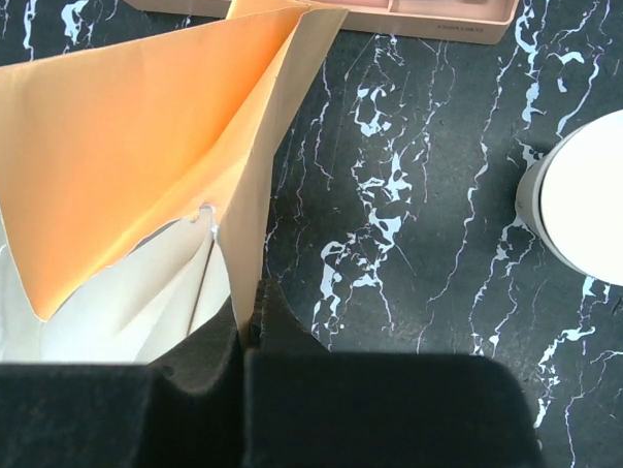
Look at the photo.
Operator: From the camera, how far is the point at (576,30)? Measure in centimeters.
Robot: 34
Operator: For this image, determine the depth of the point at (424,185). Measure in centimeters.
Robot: 37
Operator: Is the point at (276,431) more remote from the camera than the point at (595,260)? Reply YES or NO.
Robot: NO
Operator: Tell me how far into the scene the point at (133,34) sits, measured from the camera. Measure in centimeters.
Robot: 41
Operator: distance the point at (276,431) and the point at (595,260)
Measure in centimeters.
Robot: 25
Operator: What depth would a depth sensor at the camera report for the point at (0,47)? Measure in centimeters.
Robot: 45
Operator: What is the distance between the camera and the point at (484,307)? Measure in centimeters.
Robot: 37
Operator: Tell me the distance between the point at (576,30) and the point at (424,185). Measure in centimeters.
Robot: 15
